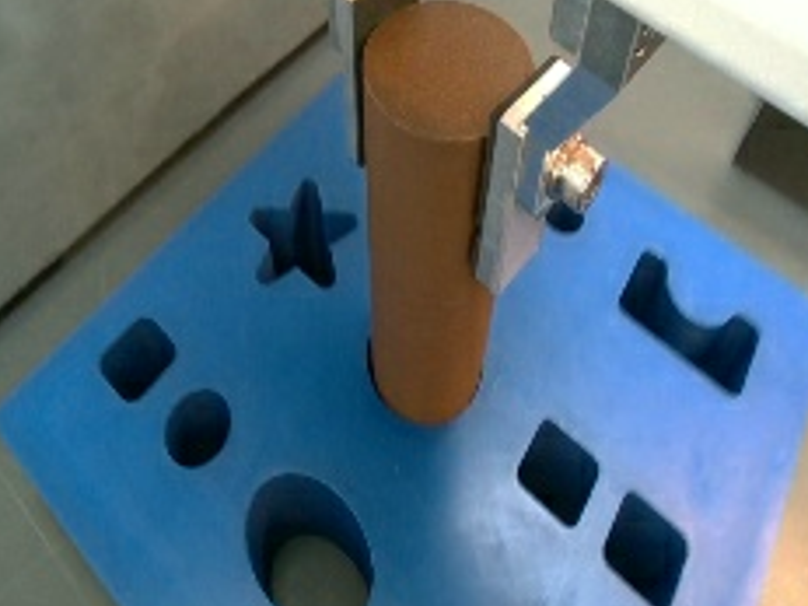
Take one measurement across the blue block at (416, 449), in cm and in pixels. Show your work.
Real size ≈ 25.2 cm
Edges: (54, 353), (771, 544)
Apparent size = √((771 - 54)² + (544 - 353)²) = 742 px
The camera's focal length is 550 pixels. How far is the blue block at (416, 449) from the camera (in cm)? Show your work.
Distance = focal length × real size / apparent size = 550 × 25.2 / 742 = 18.7 cm
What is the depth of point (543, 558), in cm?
17.2
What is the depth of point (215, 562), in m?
0.168
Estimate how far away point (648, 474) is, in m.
0.186
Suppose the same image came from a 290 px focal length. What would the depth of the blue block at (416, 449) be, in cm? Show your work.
Distance = focal length × real size / apparent size = 290 × 25.2 / 742 = 9.8 cm
